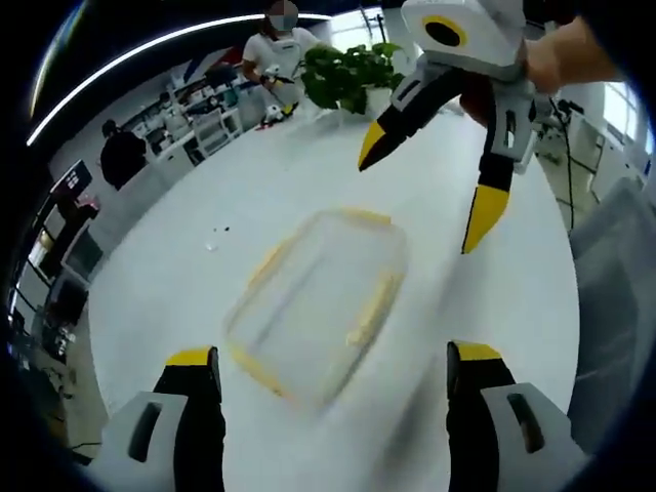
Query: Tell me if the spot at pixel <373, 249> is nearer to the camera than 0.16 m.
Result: No.
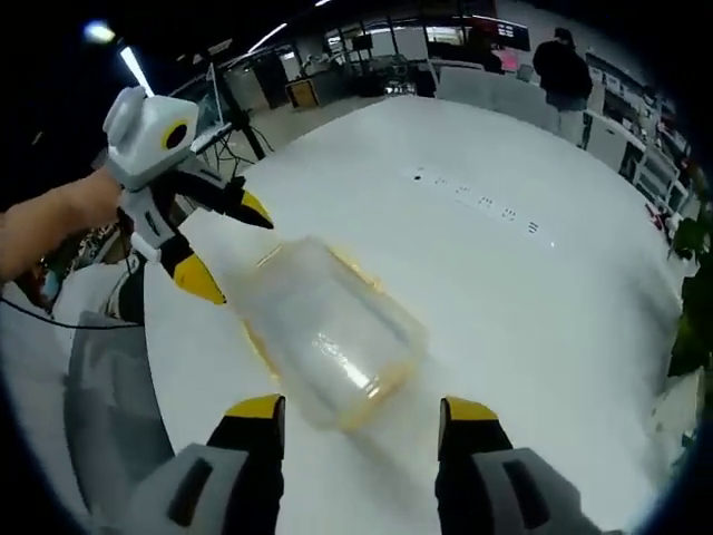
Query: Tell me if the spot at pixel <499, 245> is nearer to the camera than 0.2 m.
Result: No.
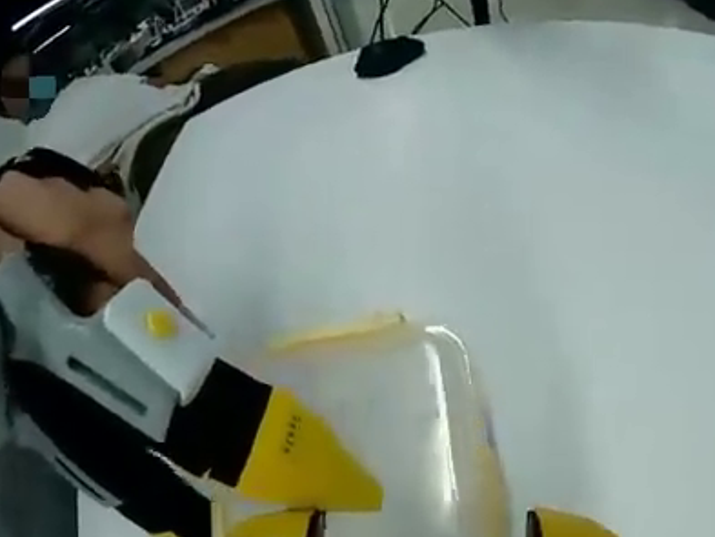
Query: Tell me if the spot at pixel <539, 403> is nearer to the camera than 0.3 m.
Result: Yes.
